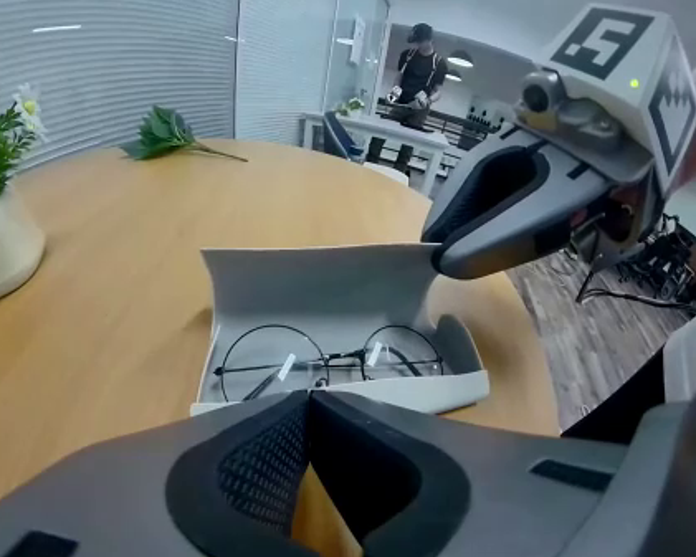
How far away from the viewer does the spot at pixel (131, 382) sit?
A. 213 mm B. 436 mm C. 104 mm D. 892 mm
C
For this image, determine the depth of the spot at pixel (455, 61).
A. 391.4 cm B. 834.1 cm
A
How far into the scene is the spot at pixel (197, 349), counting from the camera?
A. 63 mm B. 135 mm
B
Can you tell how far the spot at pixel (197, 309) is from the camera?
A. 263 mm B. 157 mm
B
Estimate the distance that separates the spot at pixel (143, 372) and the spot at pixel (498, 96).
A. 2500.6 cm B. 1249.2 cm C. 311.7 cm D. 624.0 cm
D
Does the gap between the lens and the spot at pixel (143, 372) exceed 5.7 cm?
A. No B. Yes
B
